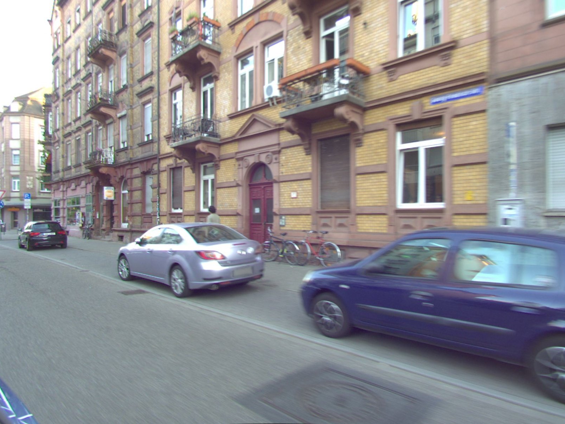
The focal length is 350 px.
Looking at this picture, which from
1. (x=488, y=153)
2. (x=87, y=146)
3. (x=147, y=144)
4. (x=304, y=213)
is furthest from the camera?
(x=87, y=146)

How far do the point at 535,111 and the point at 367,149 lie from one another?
12.0 feet

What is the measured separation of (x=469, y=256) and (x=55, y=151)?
3479 cm

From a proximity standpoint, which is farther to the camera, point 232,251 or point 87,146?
point 87,146

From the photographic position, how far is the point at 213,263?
6552 mm

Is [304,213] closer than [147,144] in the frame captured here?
Yes

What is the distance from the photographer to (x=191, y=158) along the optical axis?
49.8 ft

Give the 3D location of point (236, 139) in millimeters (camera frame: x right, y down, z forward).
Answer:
(-1738, -2630, 13127)

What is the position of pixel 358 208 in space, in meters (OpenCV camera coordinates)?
(2.07, -0.10, 9.61)

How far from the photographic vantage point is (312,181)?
35.2ft

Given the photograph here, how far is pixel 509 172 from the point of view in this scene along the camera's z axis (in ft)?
23.6

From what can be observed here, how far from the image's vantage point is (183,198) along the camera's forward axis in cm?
1587

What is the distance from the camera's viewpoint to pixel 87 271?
36.1 ft

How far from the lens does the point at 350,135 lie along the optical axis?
9897 millimetres

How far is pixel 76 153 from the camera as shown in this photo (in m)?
26.9

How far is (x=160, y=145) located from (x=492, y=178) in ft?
48.3

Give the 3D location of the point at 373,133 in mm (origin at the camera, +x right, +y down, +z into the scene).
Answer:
(2414, -2024, 9358)

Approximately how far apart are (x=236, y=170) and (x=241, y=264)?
695 cm

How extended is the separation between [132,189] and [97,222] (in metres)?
5.97

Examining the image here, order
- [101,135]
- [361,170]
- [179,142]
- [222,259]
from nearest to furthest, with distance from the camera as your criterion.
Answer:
1. [222,259]
2. [361,170]
3. [179,142]
4. [101,135]

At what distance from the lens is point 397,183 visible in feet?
29.4

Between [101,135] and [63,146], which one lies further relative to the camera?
[63,146]

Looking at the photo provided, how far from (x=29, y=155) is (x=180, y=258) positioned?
53.4 m
